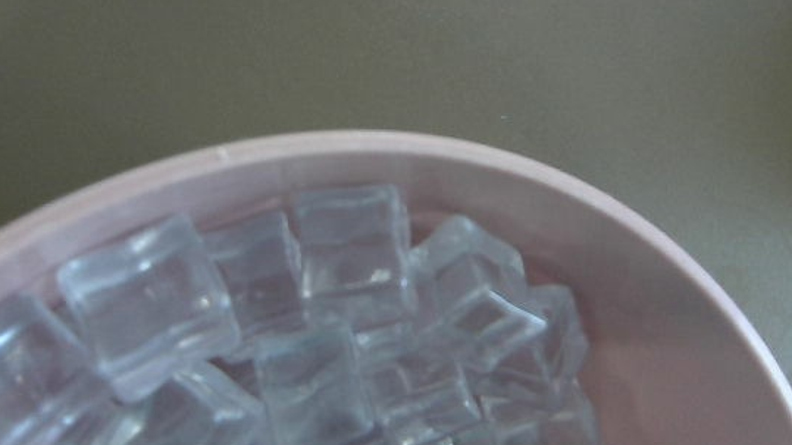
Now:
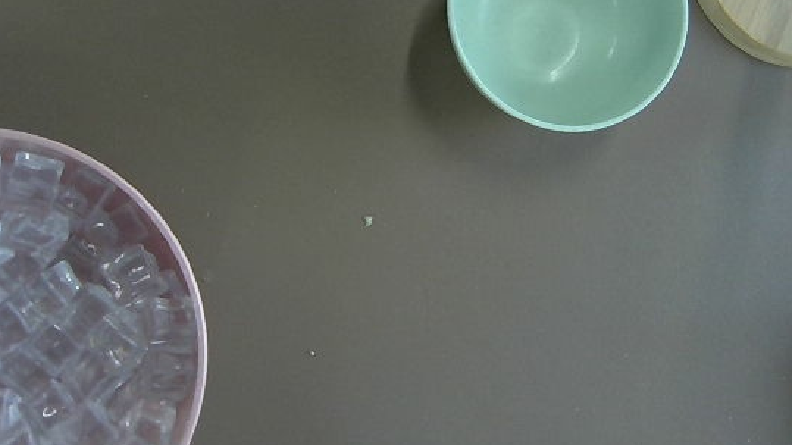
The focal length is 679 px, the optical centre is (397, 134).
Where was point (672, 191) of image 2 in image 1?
out of view
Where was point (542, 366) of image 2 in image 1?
out of view
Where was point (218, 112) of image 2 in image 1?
[614, 163]
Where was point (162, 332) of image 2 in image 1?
out of view
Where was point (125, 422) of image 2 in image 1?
out of view
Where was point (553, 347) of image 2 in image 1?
out of view
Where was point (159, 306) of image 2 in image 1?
out of view
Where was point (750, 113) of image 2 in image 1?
out of view
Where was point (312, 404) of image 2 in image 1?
out of view
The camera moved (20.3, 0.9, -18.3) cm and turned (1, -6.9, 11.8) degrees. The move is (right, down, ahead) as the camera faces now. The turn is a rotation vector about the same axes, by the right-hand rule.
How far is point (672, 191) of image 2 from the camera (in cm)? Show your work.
Same point in image 1: out of view, so can't triangulate
Depth by eye ~ 42.6 cm
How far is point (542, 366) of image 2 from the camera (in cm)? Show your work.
Same point in image 1: out of view, so can't triangulate
Depth by eye ~ 40.9 cm
